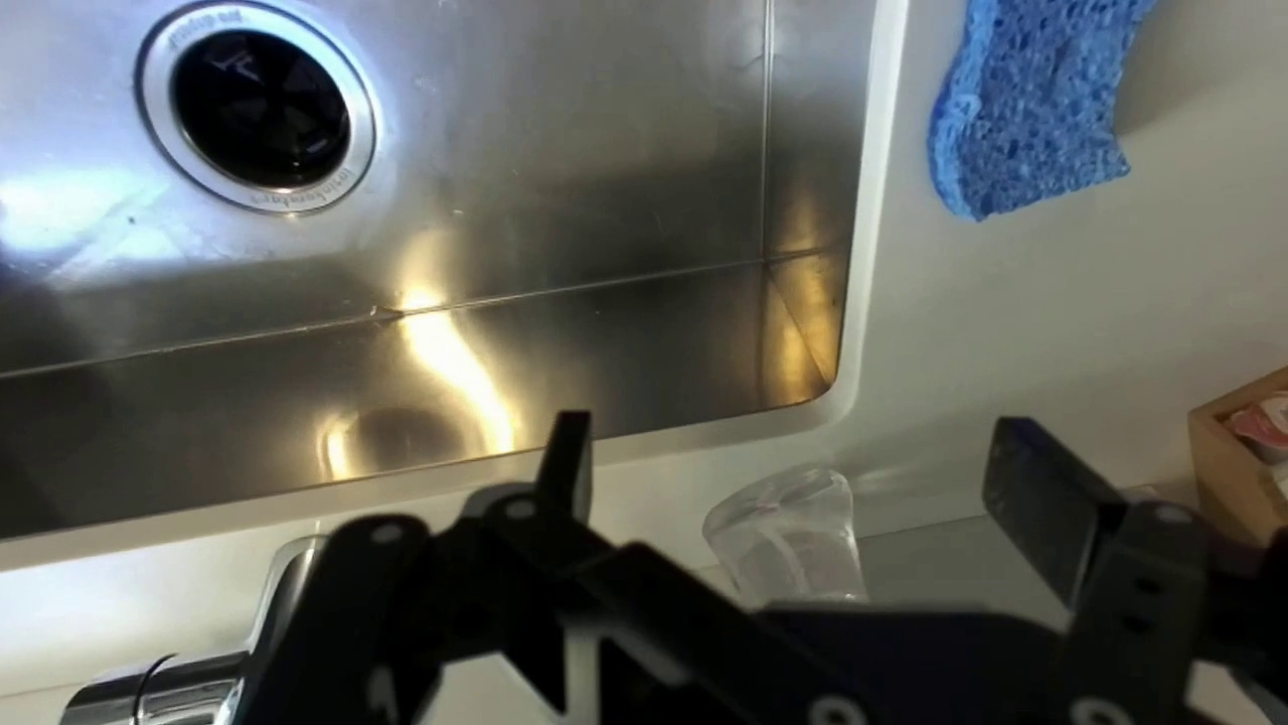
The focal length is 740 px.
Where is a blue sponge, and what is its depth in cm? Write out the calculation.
Pixel: (1021, 142)
Edges: (942, 91), (1112, 117)
Span in pixels = sqrt((1112 - 942)^2 + (117 - 91)^2) = 172 px
True span ≈ 6.2 cm
Depth = focal length * true span / span in pixels = 740 * 6.2 / 172 = 26.7 cm
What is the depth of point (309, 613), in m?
0.09
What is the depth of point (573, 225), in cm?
47.3
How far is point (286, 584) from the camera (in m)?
0.35
